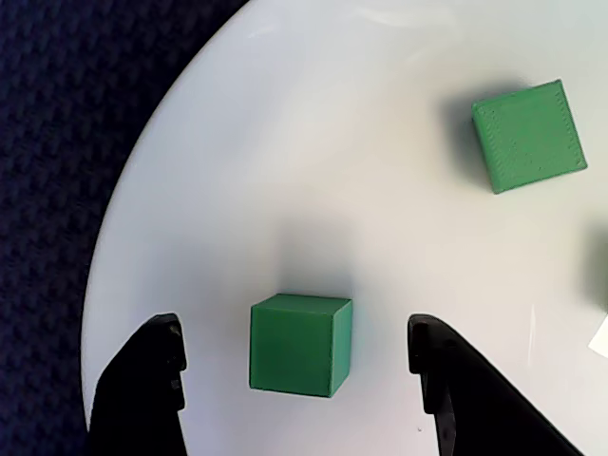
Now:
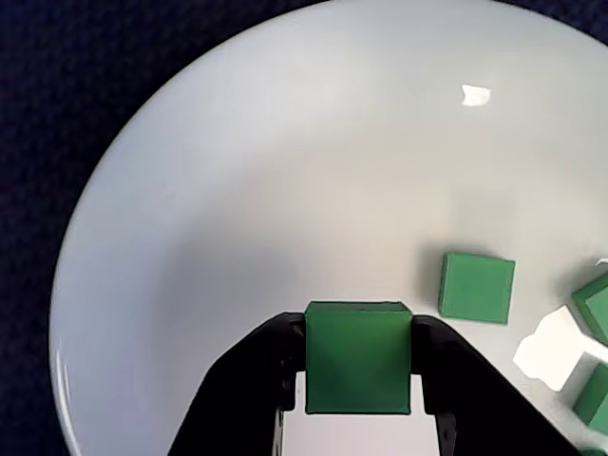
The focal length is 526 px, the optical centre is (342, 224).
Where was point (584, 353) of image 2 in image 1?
out of view
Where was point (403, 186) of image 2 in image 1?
hidden
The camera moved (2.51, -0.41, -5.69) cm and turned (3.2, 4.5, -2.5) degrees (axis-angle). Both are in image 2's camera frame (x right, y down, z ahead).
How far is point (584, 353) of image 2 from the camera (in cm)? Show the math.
In image 1: out of view, so can't triangulate
Depth ≈ 17.5 cm
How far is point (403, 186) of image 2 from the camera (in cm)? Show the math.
In image 1: hidden, so can't triangulate
Depth ≈ 18.5 cm
